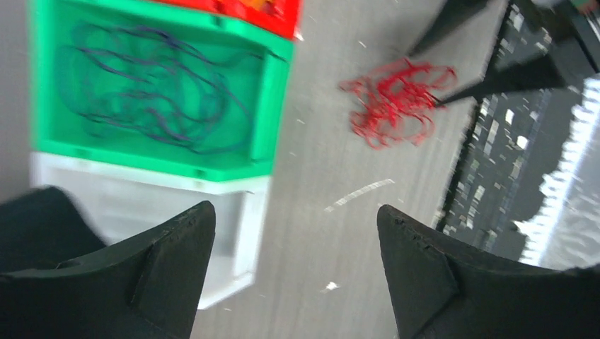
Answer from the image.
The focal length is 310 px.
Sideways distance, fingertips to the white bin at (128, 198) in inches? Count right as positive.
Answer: -7.0
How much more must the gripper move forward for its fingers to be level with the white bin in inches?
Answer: 4.0
